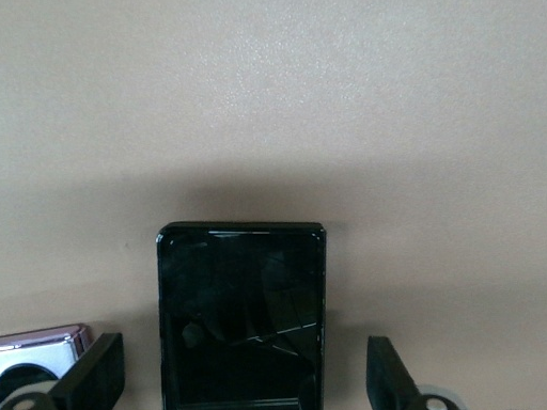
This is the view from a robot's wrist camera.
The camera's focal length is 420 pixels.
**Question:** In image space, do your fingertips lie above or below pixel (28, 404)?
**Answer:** above

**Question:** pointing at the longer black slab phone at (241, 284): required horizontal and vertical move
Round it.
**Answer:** left 0 centimetres, up 2 centimetres

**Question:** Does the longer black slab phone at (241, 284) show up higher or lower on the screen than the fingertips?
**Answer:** higher

